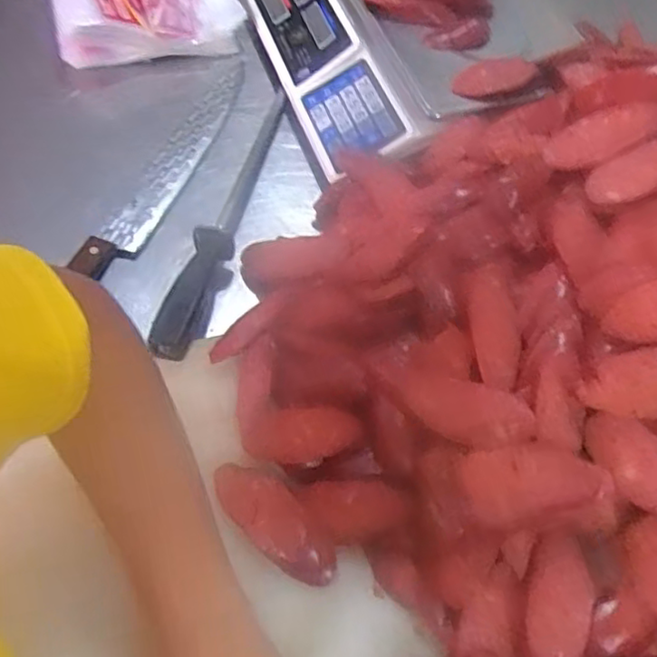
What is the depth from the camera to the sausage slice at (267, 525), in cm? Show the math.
Opposite edges: (226, 464), (328, 583)
Actual span parallel to the image plane ≈ 10.7 cm
Span in the image = sqrt((328 - 226)^2 + (583 - 464)^2) = 157 px
Focal length ≈ 660 px
Depth = focal length * actual span / span in the image = 660 * 10.7 / 157 = 45.0 cm
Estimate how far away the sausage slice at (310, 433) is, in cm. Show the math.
Opposite edges: (246, 437), (362, 437)
Actual span parallel to the image plane ≈ 8.2 cm
Span in the image = 362 - 246 = 116 px
Depth = focal length * actual span / span in the image = 660 * 8.2 / 116 = 46.7 cm
